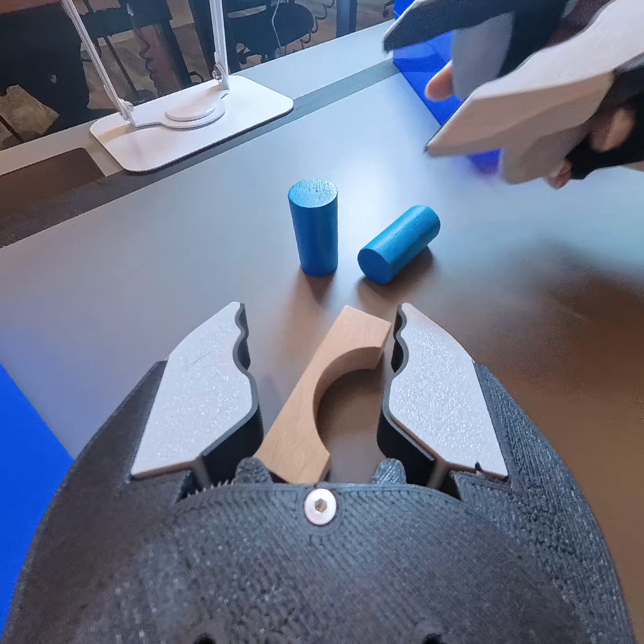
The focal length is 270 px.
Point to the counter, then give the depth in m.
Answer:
[139,296], 0.204 m

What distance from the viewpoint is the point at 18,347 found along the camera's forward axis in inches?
7.30

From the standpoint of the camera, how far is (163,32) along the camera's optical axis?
116.2 cm

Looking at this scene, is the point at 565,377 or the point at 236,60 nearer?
the point at 565,377

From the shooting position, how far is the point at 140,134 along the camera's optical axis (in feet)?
1.067

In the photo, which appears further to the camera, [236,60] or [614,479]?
[236,60]

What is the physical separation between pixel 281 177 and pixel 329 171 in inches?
1.96

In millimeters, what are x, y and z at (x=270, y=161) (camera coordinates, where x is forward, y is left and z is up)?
(291, 55, 173)

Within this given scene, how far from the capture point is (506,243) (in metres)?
0.215

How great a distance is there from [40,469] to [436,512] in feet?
0.645

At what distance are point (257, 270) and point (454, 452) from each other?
18.4 cm

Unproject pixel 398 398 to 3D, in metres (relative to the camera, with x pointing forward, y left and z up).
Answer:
(0.076, -0.022, -0.022)

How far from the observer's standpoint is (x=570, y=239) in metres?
0.213

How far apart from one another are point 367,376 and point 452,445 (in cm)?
10.0

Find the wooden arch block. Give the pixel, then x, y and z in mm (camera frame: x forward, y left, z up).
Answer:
(301, 409), at (128, 10, -41)

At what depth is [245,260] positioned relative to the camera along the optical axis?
219 millimetres

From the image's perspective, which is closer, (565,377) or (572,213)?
(565,377)

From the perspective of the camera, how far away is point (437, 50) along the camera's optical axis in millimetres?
288

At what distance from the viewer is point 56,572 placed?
0.147 ft
